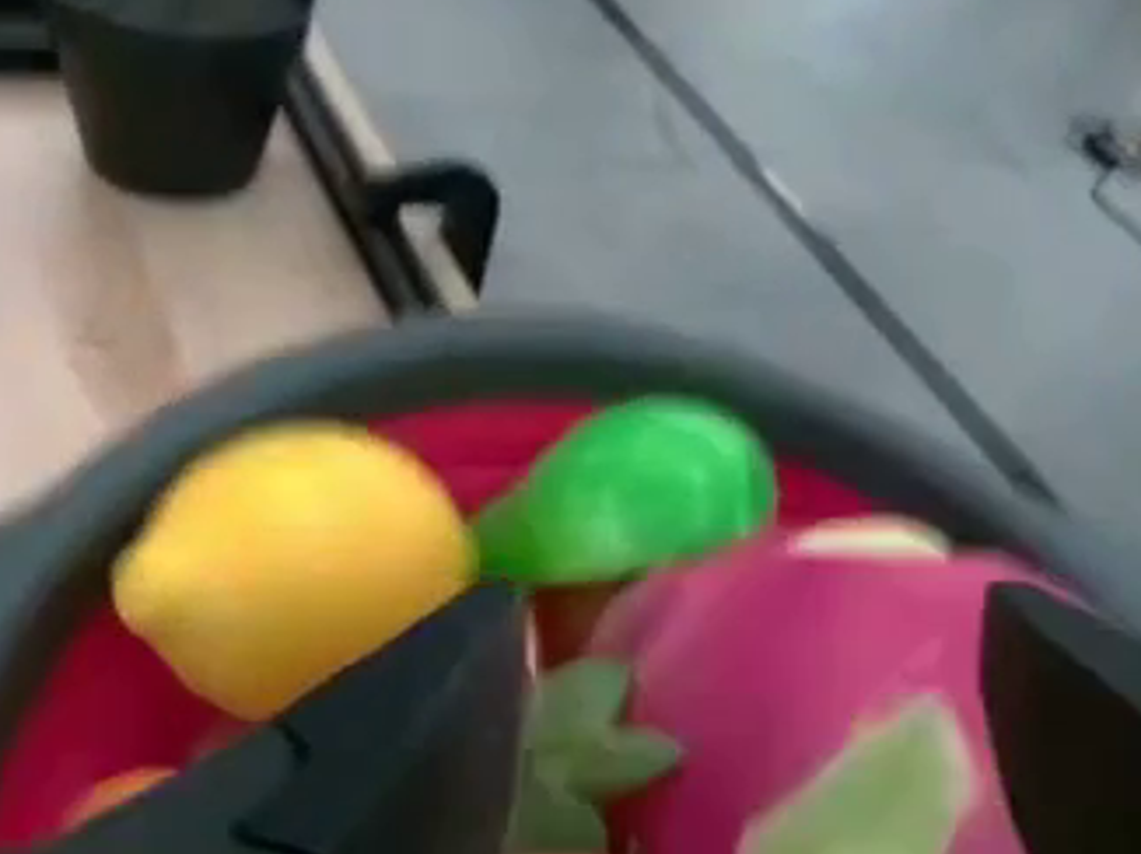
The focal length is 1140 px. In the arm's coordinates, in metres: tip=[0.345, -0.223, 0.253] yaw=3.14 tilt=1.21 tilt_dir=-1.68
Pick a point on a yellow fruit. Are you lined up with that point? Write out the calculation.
Yellow fruit: at (288, 558)
Where the gripper would land if lowered straight down: (640, 825)
Gap right in the image ≈ -0.049 m
Gap up in the image ≈ 0.035 m
Image right, in the arm's axes = (cos(yaw), sin(yaw)) = (cos(3.14), sin(3.14)) = (-1.000, 0.002)
Image up, in the arm's axes = (-sin(yaw), cos(yaw)) = (-0.002, -1.000)
Move = gap right * image right + gap up * image up = -0.049 * (-1.000, 0.002) + 0.035 * (-0.002, -1.000) = (0.049, -0.035) m
New position = tip + move = (0.345, -0.223) + (0.049, -0.035) = (0.394, -0.258) m
Distance to move = sqrt(0.049^2 + (-0.035)^2) = 0.060 m
Lined up (within 0.02 m)? 0.060 >= 0.02, so no
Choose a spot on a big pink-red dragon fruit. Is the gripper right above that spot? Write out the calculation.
Big pink-red dragon fruit: at (841, 761)
Where the gripper would land if lowered straight down: (640, 825)
Gap right in the image ≈ 0.019 m
Gap up in the image ≈ 0.002 m
Image right, in the arm's axes = (cos(yaw), sin(yaw)) = (cos(3.14), sin(3.14)) = (-1.000, 0.002)
Image up, in the arm's axes = (-sin(yaw), cos(yaw)) = (-0.002, -1.000)
Move = gap right * image right + gap up * image up = 0.019 * (-1.000, 0.002) + 0.002 * (-0.002, -1.000) = (-0.019, -0.002) m
New position = tip + move = (0.345, -0.223) + (-0.019, -0.002) = (0.326, -0.225) m
Distance to move = sqrt((-0.019)^2 + (-0.002)^2) = 0.019 m
Lined up (within 0.02 m)? 0.019 < 0.02, so yes
